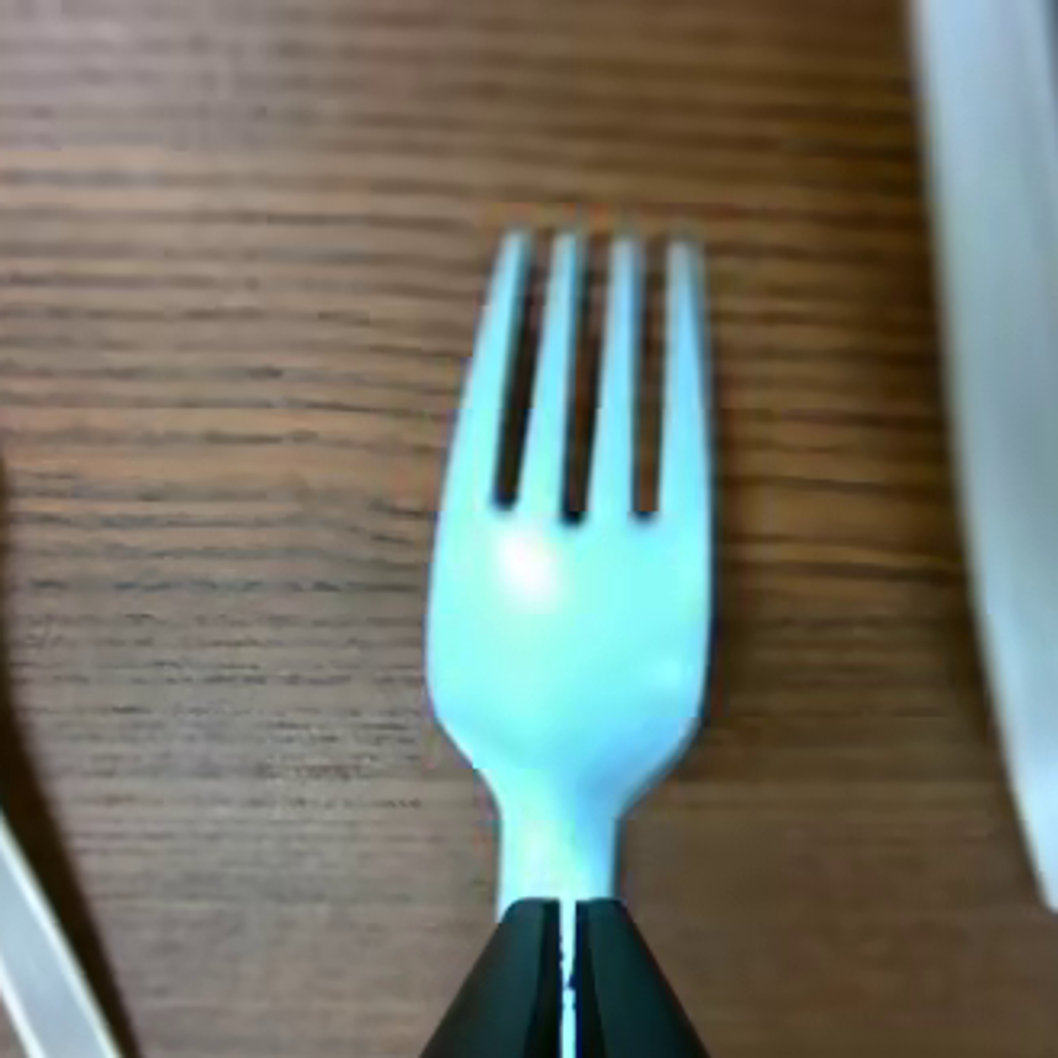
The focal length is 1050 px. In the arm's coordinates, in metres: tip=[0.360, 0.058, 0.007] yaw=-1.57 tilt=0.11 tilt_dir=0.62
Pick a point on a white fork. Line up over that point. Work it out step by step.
White fork: pixel (570, 602)
Spot straight below the gripper: (572, 896)
Offset right in the picture ≈ -0.001 m
Offset up in the picture ≈ 0.030 m
Picture right, in the arm's axes = (cos(yaw), sin(yaw)) = (cos(-1.57), sin(-1.57)) = (0.001, -1.000)
Picture up, in the arm's axes = (-sin(yaw), cos(yaw)) = (1.000, 0.001)
Move = offset right × picture right + offset up × picture up = -0.001 × (0.001, -1.000) + 0.030 × (1.000, 0.001) = (0.030, 0.001) m
Goal = tip + move = (0.360, 0.058) + (0.030, 0.001) = (0.390, 0.059) m
Length of the move = √(0.030² + 0.001²) = 0.030 m
Already lined up (within 0.02 m)? 0.030 ≥ 0.02, so no
